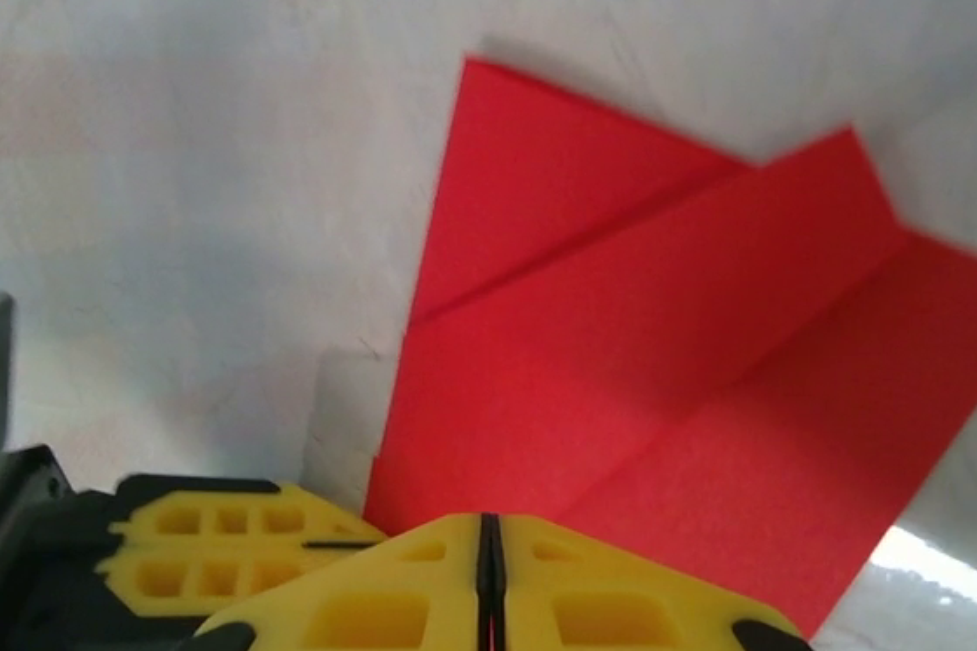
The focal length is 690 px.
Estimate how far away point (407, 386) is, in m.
0.157
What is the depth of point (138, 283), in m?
0.245
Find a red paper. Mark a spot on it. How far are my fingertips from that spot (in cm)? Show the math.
Where the fingertips would meet: at (491, 549), depth ~ 9.3 cm
Red paper: at (684, 353), depth ~ 11.2 cm
Forward = object depth - fingertip depth = 11.2 - 9.3 = 1.9 cm
Right of the fingertips ~ 3.2 cm
Down from the fingertips ~ -2.5 cm
Total distance = sqrt(forward**2 + right**2 + down**2) = sqrt(1.9**2 + 3.2**2 + (-2.5)**2) = 4.5 cm
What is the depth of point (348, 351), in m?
0.171
